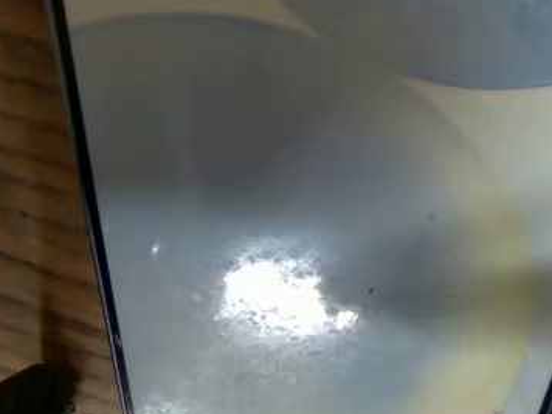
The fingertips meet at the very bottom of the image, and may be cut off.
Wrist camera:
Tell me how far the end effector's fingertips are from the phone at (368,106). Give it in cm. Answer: It measures 5.7 centimeters.
